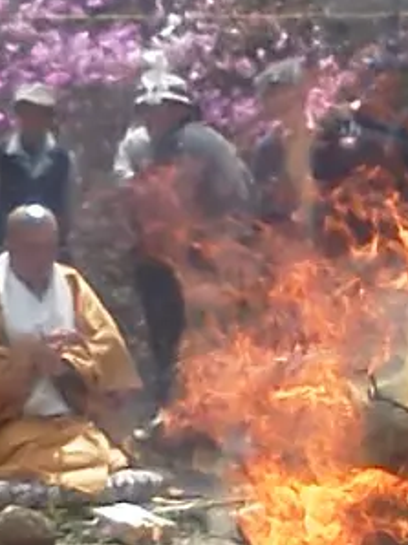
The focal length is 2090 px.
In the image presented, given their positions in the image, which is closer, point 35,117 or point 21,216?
point 21,216

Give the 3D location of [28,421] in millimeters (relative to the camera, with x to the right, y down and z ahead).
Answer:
(-599, 508, 7116)

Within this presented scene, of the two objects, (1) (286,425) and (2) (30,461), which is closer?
(1) (286,425)

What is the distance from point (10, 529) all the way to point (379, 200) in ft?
7.72

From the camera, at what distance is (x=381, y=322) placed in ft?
17.8

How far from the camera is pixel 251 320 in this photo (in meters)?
8.54

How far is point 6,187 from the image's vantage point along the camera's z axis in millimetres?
8619

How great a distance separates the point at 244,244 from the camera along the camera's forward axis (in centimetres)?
873

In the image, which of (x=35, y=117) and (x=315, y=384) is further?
(x=35, y=117)

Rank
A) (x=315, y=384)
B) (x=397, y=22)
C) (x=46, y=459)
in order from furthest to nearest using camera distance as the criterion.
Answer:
1. (x=397, y=22)
2. (x=46, y=459)
3. (x=315, y=384)

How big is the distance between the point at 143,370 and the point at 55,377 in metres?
2.05

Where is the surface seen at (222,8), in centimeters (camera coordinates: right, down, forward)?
(10, -140, 1107)

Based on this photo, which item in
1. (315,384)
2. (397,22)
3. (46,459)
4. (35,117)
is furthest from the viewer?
(397,22)

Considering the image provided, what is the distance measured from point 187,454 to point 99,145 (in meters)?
3.32

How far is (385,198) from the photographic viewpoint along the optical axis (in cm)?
806

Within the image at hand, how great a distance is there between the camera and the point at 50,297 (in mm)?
7245

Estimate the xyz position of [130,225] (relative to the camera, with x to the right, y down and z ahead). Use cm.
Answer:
(-33, -21, 953)

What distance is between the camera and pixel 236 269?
876 cm

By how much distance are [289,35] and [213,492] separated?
388cm

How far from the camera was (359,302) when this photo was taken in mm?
5797

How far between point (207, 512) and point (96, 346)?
27.6 inches

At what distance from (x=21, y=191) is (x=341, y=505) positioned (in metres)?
3.94

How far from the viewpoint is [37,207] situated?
24.7 feet
